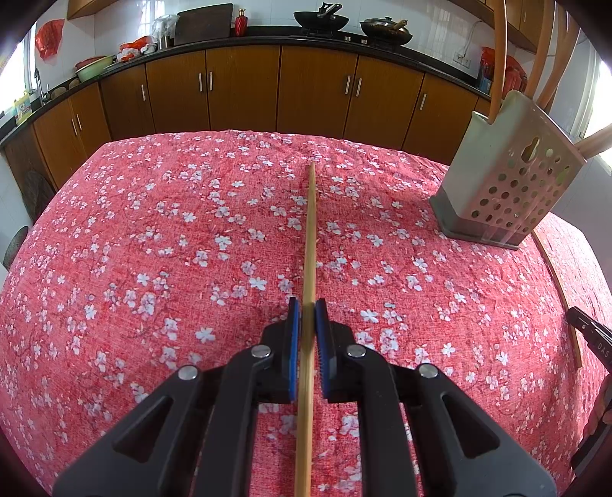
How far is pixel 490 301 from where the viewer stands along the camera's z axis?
0.144 meters

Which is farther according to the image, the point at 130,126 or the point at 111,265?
the point at 130,126

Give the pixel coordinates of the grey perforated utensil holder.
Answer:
(504, 183)

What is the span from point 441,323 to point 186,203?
21.0 centimetres

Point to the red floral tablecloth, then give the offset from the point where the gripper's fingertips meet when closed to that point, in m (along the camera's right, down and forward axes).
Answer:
[152, 249], offset (-0.108, -0.035, 0.012)

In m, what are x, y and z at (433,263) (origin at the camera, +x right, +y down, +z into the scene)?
(0.100, 0.010, 0.163)

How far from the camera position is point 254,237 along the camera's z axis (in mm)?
158

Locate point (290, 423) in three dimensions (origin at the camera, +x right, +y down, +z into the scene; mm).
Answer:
(-7, 83, 90)

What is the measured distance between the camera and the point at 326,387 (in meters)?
0.068

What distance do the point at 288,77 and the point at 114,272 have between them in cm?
119.0

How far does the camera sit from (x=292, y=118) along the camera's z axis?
112.3 cm

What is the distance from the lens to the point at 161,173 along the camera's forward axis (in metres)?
0.196

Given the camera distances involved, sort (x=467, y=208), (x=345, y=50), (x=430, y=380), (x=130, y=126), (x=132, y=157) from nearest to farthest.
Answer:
(x=430, y=380) → (x=467, y=208) → (x=132, y=157) → (x=345, y=50) → (x=130, y=126)

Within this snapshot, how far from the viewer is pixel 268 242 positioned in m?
0.158

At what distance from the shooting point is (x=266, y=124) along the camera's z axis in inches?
45.06

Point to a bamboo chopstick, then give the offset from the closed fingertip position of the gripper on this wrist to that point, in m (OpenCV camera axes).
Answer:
[311, 237], offset (0.004, -0.043, 0.027)

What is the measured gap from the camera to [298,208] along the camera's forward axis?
0.182 meters

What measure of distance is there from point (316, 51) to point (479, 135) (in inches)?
43.52

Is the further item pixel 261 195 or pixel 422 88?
pixel 422 88

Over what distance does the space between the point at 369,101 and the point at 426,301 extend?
1.240 metres
